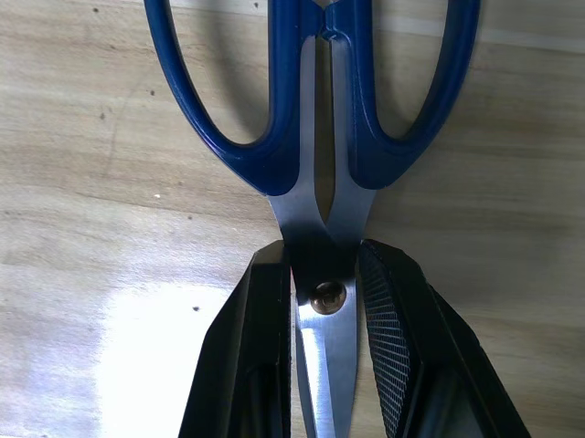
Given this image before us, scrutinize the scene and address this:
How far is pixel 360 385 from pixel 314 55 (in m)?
0.096

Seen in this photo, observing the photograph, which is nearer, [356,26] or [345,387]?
[356,26]

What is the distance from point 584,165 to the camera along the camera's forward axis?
104mm

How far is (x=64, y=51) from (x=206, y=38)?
0.042 m

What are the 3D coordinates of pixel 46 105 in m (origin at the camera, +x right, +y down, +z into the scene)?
(-0.073, -0.034, 0.105)

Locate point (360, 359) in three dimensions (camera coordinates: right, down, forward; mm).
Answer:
(21, 43, 111)

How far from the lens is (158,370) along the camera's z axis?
11.5cm

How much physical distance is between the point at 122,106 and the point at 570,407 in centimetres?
16.5

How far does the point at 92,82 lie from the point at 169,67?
3.5cm

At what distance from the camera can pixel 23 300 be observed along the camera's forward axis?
0.112 m

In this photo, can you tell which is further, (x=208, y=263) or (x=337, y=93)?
(x=208, y=263)

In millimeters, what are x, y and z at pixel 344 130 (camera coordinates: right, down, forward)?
(13, -23, 91)

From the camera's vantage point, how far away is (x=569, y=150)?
10.3 cm

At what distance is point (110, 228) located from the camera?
0.357 ft

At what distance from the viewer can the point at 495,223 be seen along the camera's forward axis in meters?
0.105

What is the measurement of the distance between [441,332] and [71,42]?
0.122m

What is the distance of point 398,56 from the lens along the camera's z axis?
0.325 feet

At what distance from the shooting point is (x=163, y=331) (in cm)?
11.3

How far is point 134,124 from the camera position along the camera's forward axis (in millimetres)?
104

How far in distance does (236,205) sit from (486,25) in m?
0.087
